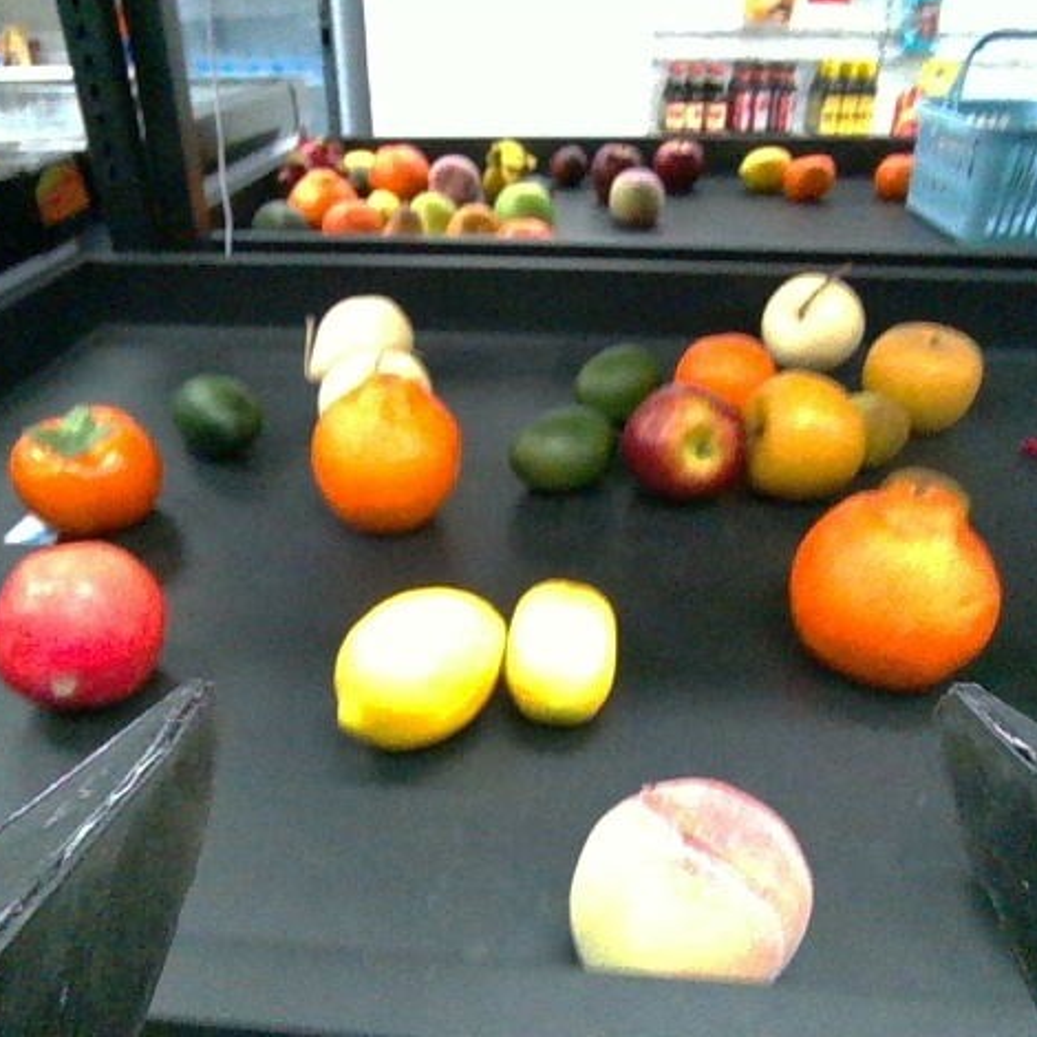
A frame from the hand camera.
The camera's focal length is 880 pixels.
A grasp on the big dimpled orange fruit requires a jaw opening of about one hundred two millimetres.
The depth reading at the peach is two hundred eighty-one millimetres.
